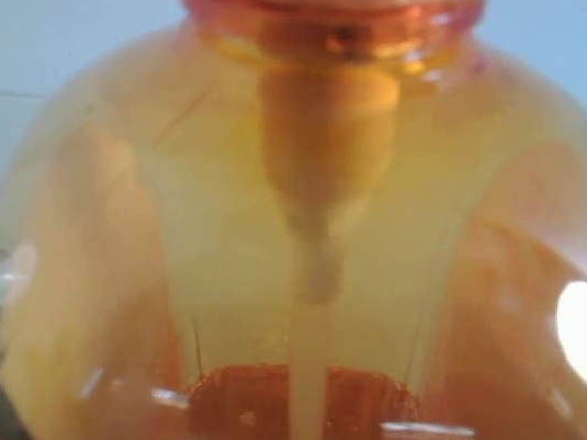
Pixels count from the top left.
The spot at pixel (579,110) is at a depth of 455 millimetres.
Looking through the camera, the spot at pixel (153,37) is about 464 millimetres away.
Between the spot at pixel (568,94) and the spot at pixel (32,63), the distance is 477 millimetres.
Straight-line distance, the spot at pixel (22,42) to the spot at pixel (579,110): 494 millimetres.
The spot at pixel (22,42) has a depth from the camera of 488 millimetres.
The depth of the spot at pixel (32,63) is 499 millimetres.
